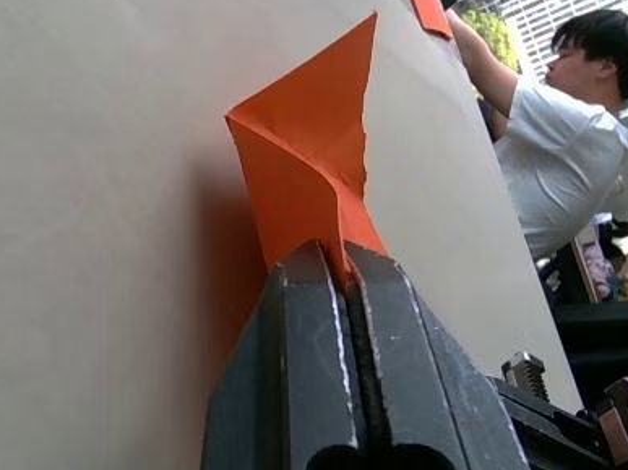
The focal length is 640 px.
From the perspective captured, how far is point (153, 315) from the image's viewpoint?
0.111 metres

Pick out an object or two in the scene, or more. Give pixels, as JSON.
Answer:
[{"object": "paper", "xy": [312, 159]}, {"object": "person", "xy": [554, 143]}]

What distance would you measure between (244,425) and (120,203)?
0.205 ft

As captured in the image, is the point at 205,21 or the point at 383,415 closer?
the point at 383,415

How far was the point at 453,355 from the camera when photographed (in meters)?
0.071

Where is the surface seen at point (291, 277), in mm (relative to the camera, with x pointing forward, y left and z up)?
(84, 3, -6)

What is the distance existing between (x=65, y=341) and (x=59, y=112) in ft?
0.133

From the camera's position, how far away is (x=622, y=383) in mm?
218

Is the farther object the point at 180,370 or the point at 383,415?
the point at 180,370

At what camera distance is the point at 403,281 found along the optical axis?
81mm

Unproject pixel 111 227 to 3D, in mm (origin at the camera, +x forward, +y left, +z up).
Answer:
(109, 35, 1)

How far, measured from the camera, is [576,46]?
1.182 meters

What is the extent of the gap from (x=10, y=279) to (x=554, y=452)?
0.511 feet

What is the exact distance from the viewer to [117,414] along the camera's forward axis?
0.316ft

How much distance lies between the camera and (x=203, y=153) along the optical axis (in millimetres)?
145

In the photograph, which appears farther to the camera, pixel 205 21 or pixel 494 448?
pixel 205 21

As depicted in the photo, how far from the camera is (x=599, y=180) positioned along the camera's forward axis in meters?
1.174

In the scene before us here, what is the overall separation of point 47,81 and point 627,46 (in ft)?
4.093
